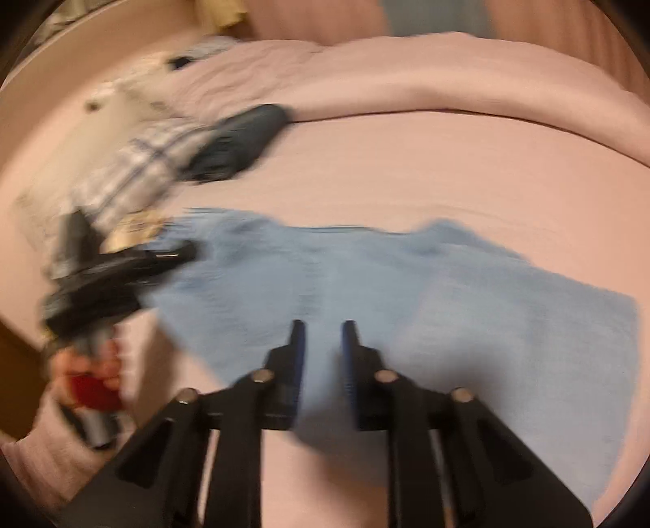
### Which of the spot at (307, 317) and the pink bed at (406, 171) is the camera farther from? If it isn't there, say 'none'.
The pink bed at (406, 171)

